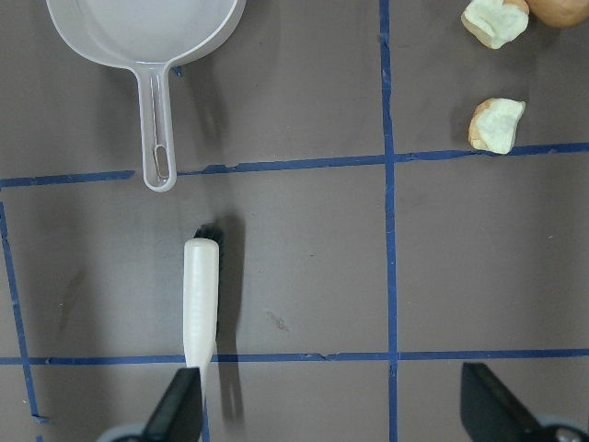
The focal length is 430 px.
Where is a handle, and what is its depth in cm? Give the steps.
Location: (158, 158)
Edges: (151, 66), (160, 192)
Size in the image = √((160 − 151)² + (192 − 66)²) = 126 px
Physical size ≈ 13.3 cm
Depth = focal length × physical size / size in the image = 430 × 13.3 / 126 = 45.4 cm
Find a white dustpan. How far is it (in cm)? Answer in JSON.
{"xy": [145, 37], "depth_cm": 48.8}
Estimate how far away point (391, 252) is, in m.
0.501
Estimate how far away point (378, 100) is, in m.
0.475
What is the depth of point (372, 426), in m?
0.538
